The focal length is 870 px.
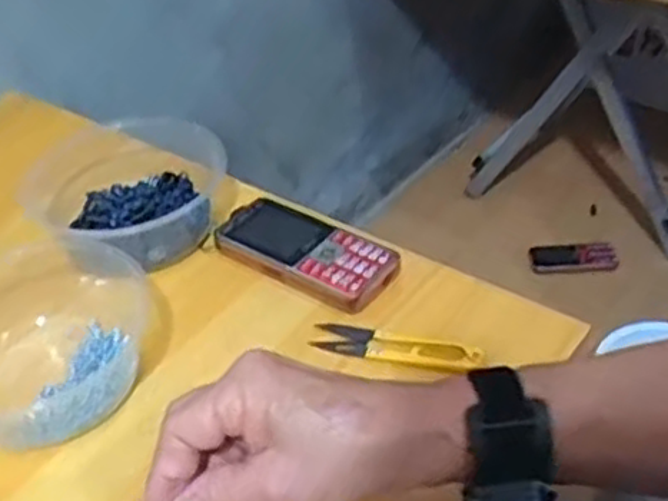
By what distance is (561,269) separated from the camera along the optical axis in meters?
1.34

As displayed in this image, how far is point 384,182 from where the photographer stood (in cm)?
144.4

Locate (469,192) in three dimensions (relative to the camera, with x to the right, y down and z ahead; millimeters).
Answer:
(240, -102, 1538)

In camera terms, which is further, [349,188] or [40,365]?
[349,188]

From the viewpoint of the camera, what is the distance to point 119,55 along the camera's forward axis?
0.93 meters

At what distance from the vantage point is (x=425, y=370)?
0.53 meters

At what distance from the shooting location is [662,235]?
1339 millimetres

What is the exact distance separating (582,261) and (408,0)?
18.99 inches

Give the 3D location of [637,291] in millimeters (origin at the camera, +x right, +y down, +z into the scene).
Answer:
(463, 62, 1329)

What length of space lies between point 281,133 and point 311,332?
2.216 feet

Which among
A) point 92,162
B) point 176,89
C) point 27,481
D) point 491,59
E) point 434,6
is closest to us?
point 27,481

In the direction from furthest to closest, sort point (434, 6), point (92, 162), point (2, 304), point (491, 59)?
point (491, 59), point (434, 6), point (92, 162), point (2, 304)

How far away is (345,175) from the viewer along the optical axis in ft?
4.50

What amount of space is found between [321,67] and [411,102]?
0.27 metres

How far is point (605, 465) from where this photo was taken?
39.1 cm

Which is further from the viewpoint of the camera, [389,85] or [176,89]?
[389,85]

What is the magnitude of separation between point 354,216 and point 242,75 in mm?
363

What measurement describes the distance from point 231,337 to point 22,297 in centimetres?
13.8

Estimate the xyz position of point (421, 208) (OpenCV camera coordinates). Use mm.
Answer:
(148, -71, 1472)

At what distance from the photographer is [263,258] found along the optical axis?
599 millimetres

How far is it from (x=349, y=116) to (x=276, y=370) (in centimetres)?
97.4

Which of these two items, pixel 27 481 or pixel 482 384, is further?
pixel 27 481

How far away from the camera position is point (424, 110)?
1.49 meters
